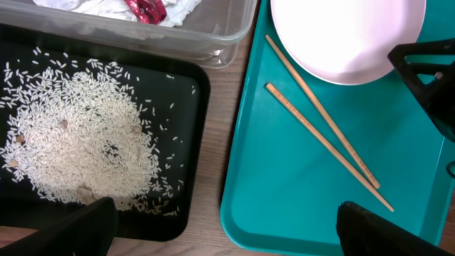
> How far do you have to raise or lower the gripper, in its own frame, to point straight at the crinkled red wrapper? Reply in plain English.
You need 77 mm up.
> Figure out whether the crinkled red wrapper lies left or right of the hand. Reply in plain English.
That's left.
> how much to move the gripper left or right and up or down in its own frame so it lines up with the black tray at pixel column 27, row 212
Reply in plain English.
Move 218 mm left and 119 mm down.
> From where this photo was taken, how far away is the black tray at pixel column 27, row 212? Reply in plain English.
I'd estimate 249 mm.
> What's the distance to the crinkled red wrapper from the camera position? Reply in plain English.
Depth: 223 mm.
